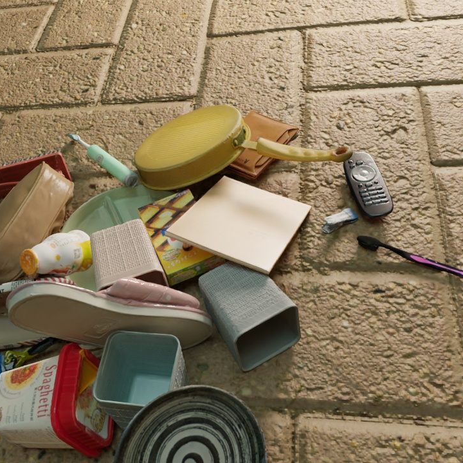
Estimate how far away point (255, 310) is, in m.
0.723
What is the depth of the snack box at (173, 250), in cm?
86.6
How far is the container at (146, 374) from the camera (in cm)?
71.0
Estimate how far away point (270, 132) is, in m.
0.977
